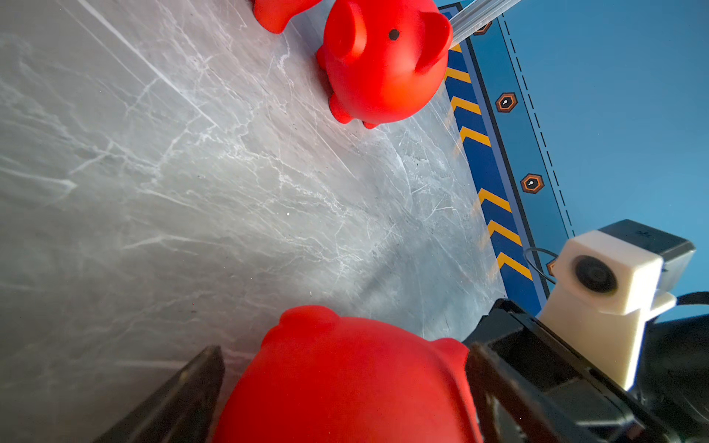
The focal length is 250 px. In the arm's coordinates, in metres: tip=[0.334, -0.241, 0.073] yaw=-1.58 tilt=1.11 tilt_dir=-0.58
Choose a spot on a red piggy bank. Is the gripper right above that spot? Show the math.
Red piggy bank: pixel (382, 54)
Going straight down, the gripper lands at: (260, 349)
Error right in the image ≈ 0.027 m
Error up in the image ≈ 0.177 m
Image right, in the arm's axes = (cos(yaw), sin(yaw)) = (cos(-1.58), sin(-1.58)) = (-0.009, -1.000)
Image up, in the arm's axes = (-sin(yaw), cos(yaw)) = (1.000, -0.009)
Move = error right × image right + error up × image up = 0.027 × (-0.009, -1.000) + 0.177 × (1.000, -0.009) = (0.177, -0.029) m
Target = tip + move = (0.334, -0.241) + (0.177, -0.029) = (0.511, -0.270) m
Length of the move = √(0.177² + (-0.029)²) = 0.179 m
Lined up (within 0.02 m)? 0.179 ≥ 0.02, so no
